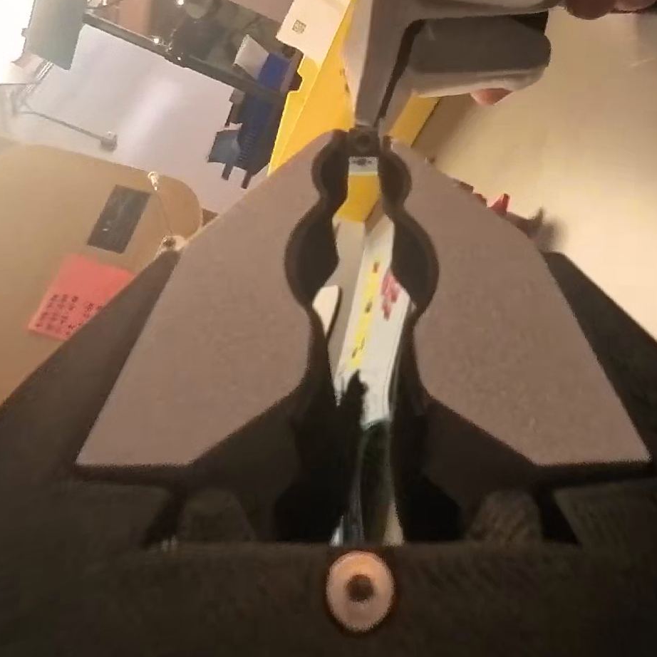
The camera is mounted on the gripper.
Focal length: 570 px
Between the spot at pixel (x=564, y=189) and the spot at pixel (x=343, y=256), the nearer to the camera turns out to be the spot at pixel (x=564, y=189).
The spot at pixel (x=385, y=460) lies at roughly 32 cm from the camera.
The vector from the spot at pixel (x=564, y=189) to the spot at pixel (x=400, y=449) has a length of 15 cm.
